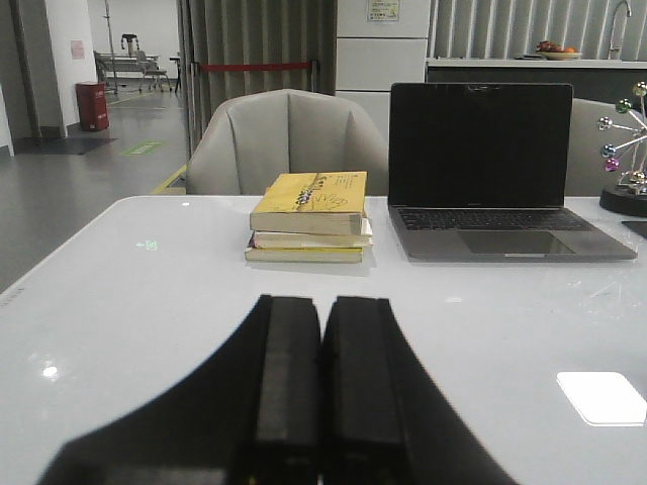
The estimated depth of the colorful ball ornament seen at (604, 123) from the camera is 84.2 cm.
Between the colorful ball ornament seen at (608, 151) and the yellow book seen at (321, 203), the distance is 51.4 cm.
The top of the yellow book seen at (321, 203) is 7.0 cm above the table.
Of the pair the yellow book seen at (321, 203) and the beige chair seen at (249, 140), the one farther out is the beige chair.
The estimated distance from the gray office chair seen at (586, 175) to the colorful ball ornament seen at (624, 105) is 30.7 cm.
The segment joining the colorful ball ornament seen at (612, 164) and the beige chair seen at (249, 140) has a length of 74.6 cm.
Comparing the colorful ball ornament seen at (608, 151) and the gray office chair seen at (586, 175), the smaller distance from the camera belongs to the colorful ball ornament.
